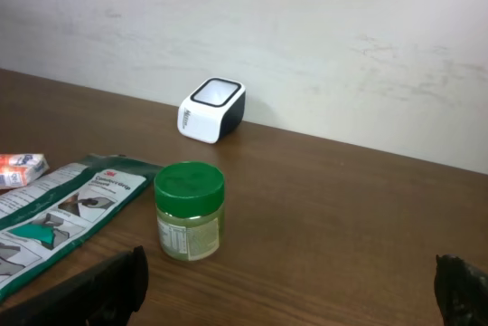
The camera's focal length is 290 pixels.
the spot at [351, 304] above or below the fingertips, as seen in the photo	below
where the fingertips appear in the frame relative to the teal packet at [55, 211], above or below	below
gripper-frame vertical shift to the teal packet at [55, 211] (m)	down: 0.108
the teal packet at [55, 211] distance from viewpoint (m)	0.314
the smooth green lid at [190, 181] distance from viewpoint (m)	0.280
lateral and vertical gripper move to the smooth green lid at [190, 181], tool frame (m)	left: 0.092; down: 0.062
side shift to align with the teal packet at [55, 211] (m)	left: 0.249
